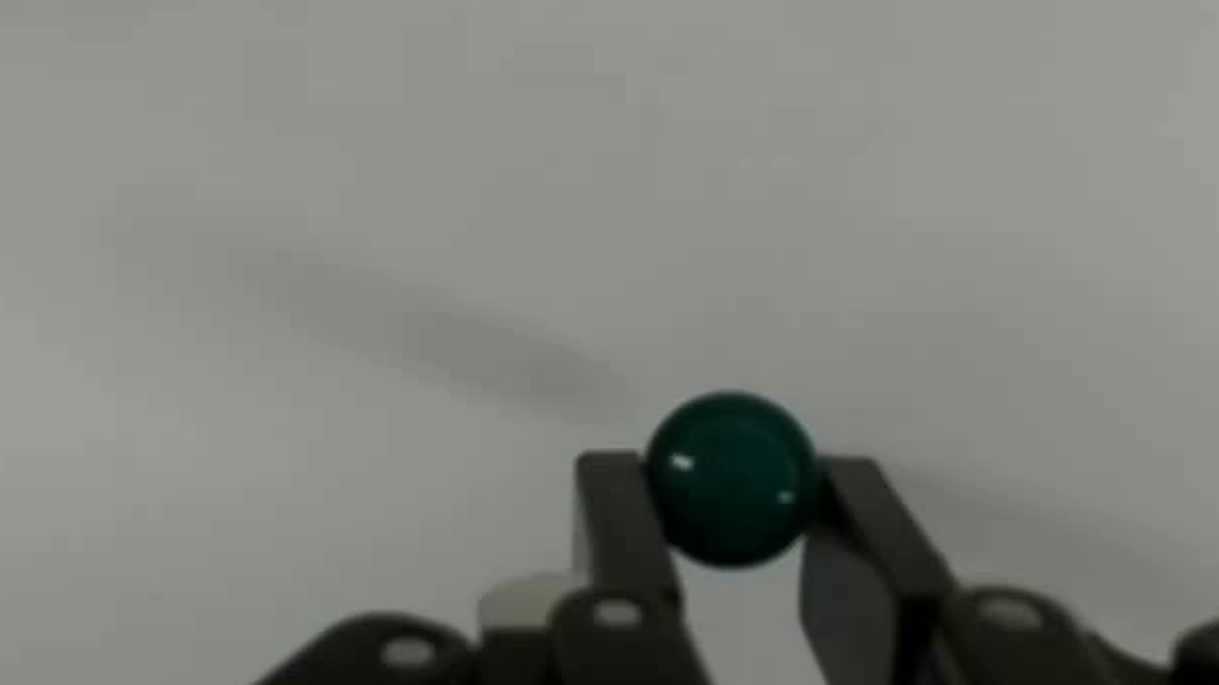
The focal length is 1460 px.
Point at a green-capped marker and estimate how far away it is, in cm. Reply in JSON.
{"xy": [728, 458], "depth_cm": 16.3}
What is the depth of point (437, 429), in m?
0.321
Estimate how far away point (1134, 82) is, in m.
0.265
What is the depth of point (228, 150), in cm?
30.6
